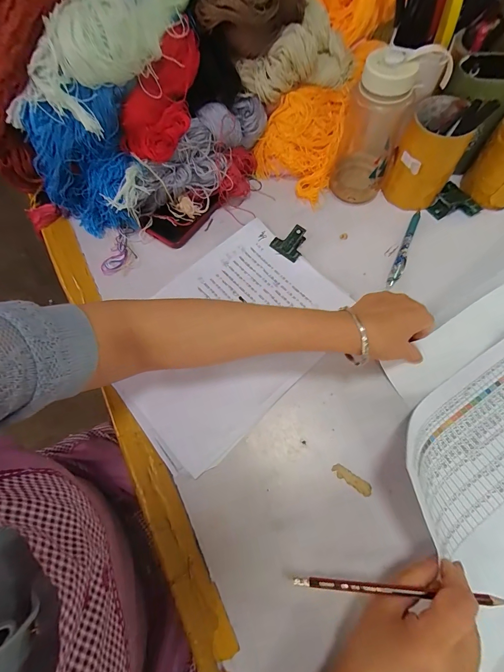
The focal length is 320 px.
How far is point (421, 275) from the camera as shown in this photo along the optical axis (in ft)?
1.49

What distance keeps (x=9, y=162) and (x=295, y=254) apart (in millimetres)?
440

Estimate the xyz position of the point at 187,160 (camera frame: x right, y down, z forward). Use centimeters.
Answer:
(-9.4, -25.8, 47.2)

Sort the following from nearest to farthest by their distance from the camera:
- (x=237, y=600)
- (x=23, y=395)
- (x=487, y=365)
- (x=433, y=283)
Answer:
1. (x=23, y=395)
2. (x=237, y=600)
3. (x=487, y=365)
4. (x=433, y=283)

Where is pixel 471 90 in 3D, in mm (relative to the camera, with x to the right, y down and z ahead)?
(289, -323, 425)

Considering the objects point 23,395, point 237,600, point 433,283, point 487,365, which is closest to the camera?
point 23,395

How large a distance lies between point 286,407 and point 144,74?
454 millimetres

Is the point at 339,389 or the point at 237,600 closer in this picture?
the point at 237,600

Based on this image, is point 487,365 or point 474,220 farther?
point 474,220

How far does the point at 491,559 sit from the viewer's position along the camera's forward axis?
329 mm

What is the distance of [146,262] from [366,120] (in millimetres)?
373

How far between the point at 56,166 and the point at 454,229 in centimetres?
59.2

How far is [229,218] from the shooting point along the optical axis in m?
0.51

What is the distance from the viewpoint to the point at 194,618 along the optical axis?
1.041ft

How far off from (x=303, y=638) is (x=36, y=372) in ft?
1.13

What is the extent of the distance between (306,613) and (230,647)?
0.262 feet

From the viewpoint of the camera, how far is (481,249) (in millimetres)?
470

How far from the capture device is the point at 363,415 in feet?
1.28

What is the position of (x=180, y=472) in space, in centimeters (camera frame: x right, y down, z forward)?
(-8.1, 15.6, 36.9)

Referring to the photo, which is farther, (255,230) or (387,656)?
(255,230)

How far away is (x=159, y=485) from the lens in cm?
36.7

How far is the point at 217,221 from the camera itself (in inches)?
20.14

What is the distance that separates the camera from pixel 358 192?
51.4 centimetres
